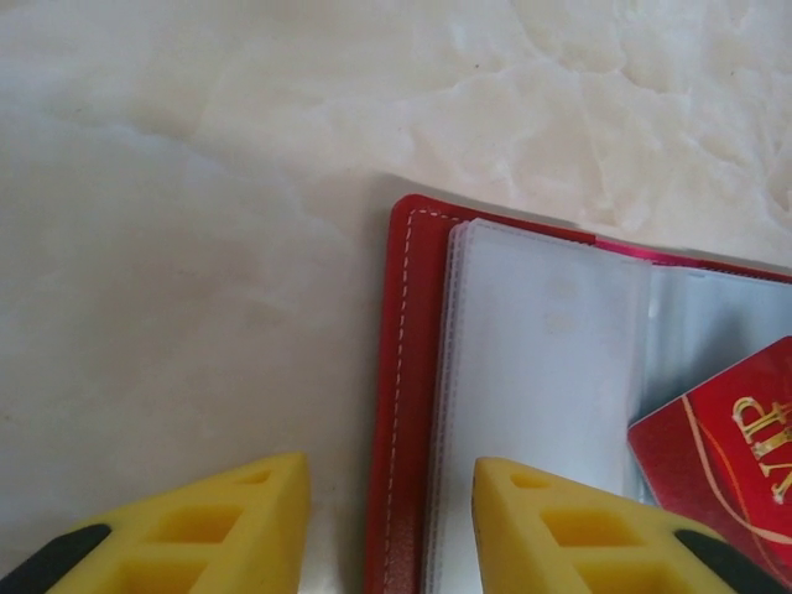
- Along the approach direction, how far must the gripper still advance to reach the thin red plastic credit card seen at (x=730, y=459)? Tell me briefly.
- Roughly 2.5cm.
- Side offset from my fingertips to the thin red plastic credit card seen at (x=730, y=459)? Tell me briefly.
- From here, 8.7cm to the right.
